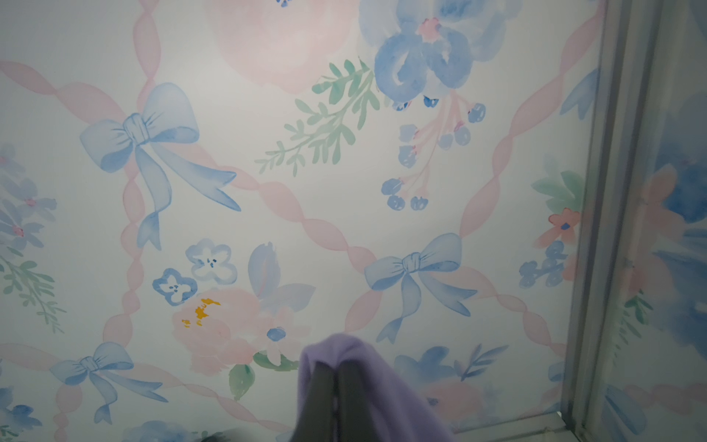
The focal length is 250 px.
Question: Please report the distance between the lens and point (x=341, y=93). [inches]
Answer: 11

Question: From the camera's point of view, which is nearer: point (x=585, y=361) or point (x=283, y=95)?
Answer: point (x=283, y=95)

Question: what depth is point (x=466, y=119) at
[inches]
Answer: 11

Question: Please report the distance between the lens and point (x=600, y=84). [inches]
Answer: 11

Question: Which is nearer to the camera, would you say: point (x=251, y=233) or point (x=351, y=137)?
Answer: point (x=351, y=137)

